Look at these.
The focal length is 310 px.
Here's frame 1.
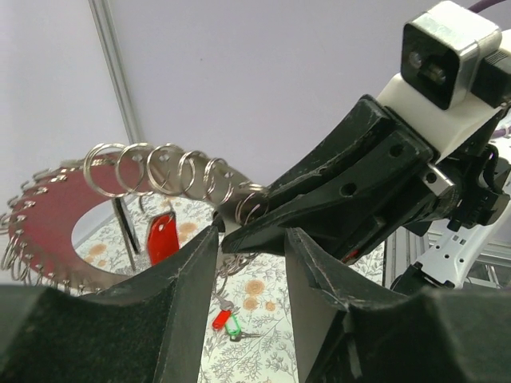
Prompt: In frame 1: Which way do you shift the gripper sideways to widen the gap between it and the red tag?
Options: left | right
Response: right

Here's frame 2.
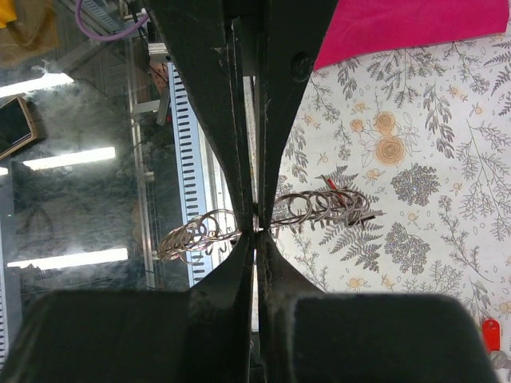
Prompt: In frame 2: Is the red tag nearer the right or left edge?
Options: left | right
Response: right

